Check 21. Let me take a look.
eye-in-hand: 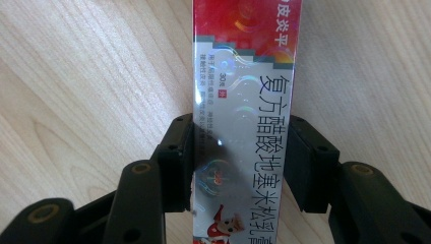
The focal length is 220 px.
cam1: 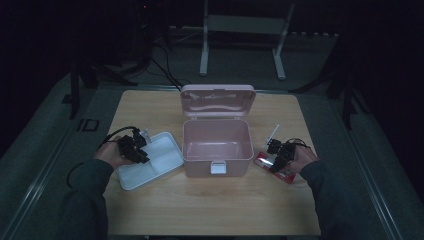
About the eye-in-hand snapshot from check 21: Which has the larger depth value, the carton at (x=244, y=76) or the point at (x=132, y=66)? the point at (x=132, y=66)
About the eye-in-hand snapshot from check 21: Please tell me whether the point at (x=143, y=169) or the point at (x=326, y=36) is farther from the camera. the point at (x=326, y=36)
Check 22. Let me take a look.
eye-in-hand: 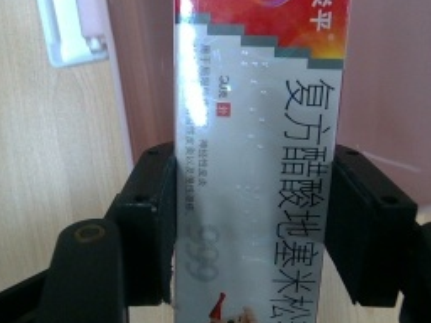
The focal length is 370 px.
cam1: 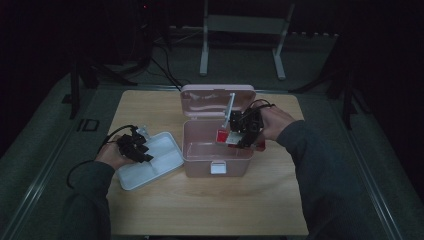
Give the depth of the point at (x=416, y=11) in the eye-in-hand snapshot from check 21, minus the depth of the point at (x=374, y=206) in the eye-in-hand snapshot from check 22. 3.5cm
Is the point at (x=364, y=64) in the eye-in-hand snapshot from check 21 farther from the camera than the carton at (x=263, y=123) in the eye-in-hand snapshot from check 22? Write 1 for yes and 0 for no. 1
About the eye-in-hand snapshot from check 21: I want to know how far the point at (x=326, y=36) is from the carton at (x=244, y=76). 5.9cm
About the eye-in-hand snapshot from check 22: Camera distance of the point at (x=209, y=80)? 8.6cm
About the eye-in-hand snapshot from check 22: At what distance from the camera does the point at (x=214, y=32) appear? 8.4cm
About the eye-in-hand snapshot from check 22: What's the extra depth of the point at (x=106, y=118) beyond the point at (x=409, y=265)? 19.2cm
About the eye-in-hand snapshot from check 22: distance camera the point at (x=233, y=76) 8.6cm
